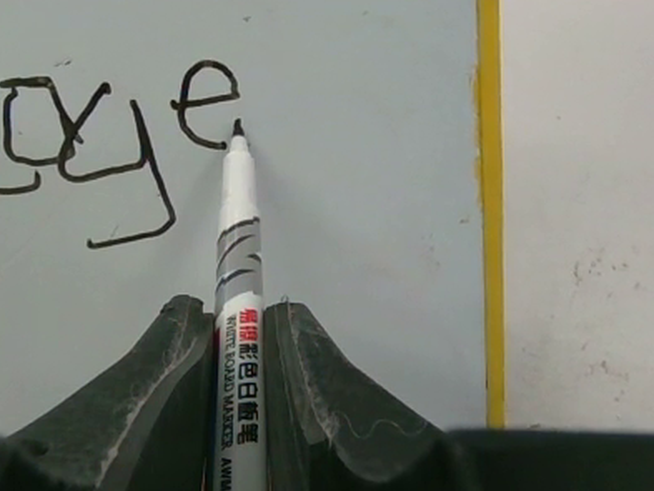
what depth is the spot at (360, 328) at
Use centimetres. about 22.4 centimetres
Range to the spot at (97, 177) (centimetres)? about 18.7 centimetres
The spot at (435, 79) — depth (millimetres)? about 195 millimetres
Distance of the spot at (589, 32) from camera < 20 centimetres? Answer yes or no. no
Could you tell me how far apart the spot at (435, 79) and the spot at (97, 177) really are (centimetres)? about 9.4 centimetres
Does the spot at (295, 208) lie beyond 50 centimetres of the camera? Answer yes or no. no
